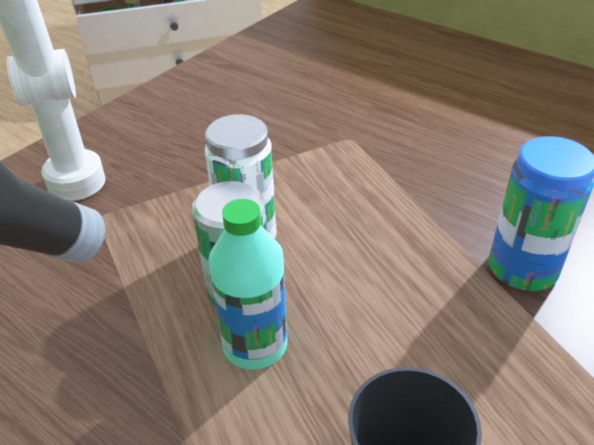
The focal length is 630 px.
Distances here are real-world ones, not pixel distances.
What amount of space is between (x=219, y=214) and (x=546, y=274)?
32.7 cm

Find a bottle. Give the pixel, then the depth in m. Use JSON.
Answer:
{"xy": [249, 288], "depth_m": 0.505}

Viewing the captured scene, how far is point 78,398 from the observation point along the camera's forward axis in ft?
1.837

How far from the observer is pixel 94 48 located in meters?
2.057

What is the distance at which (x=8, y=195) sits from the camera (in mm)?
264

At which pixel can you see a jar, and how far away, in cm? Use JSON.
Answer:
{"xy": [541, 212], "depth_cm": 57.0}

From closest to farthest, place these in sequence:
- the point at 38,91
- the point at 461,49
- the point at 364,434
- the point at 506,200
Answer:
the point at 364,434 → the point at 506,200 → the point at 38,91 → the point at 461,49

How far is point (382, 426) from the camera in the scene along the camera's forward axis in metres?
0.489

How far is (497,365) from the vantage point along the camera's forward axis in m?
0.576

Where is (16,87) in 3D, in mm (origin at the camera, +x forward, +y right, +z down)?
(663, -296, -143)

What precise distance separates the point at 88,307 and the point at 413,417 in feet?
1.135

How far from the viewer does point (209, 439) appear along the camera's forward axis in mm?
527

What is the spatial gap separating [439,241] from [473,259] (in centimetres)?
4.2

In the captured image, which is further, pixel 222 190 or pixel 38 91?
pixel 38 91

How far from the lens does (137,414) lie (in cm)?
54.6

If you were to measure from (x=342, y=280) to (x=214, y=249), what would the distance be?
0.617ft

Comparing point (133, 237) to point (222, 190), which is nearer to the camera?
point (222, 190)

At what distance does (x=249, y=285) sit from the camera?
503mm

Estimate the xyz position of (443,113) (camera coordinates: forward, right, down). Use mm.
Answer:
(898, 210, -156)
